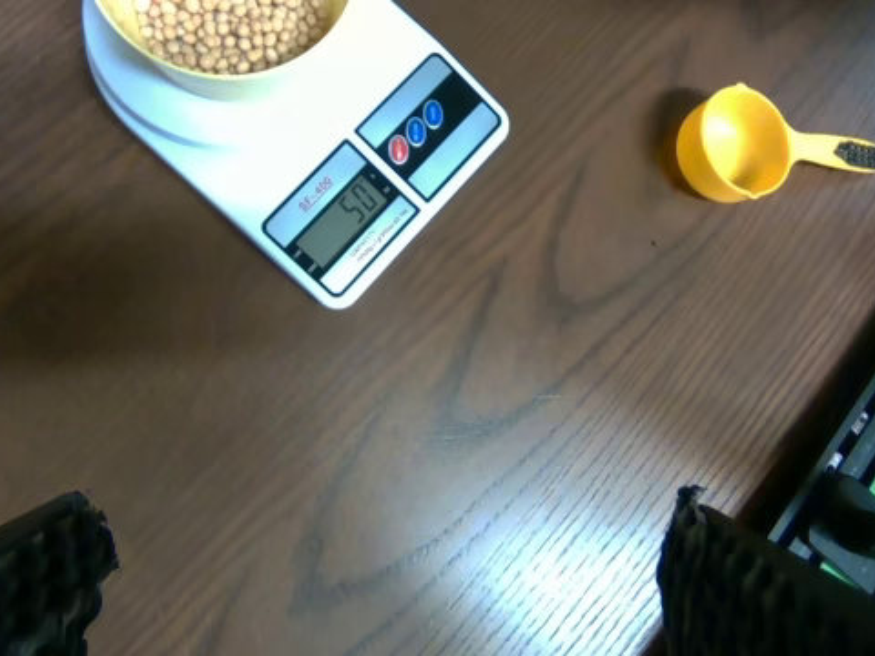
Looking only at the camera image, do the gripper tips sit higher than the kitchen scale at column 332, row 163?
No
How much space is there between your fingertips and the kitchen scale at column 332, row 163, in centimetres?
About 25.3cm
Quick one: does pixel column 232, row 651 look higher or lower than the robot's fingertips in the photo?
Lower
